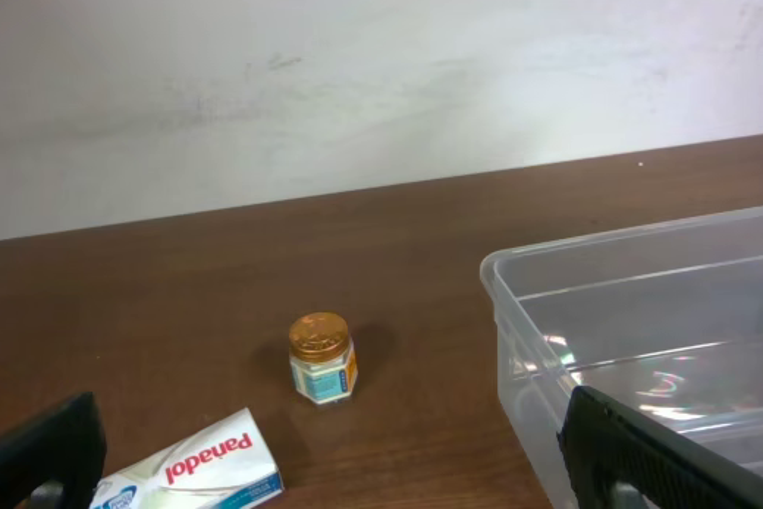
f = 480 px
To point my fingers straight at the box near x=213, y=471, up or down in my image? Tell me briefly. Direction: down.
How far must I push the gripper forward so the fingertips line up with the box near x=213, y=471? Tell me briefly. Something like 107 millimeters.
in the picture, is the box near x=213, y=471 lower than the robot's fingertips Yes.
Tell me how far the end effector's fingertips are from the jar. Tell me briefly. Close to 218 millimeters.
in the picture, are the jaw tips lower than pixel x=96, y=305 Yes.
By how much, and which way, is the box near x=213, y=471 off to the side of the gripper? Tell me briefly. Maybe 66 millimeters to the left.
